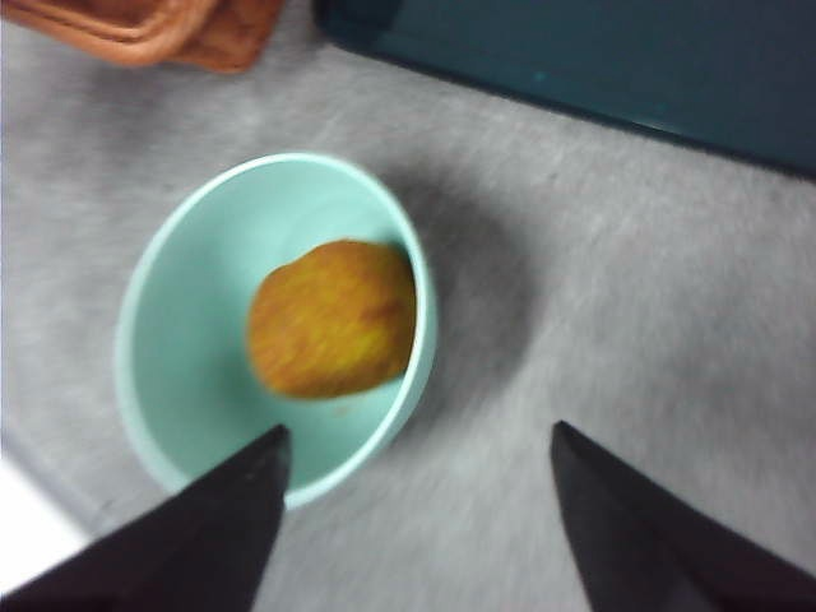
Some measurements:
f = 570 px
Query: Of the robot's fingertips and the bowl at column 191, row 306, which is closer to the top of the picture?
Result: The bowl at column 191, row 306 is closer to the top edge than the robot's fingertips.
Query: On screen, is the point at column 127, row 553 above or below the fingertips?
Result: In the shot, the point at column 127, row 553 is below the fingertips.
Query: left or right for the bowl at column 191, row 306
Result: In this image, the bowl at column 191, row 306 sits on the gripper's left.
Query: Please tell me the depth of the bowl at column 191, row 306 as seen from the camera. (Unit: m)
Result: Seen from the camera, the bowl at column 191, row 306 lies at a depth of 0.231m.
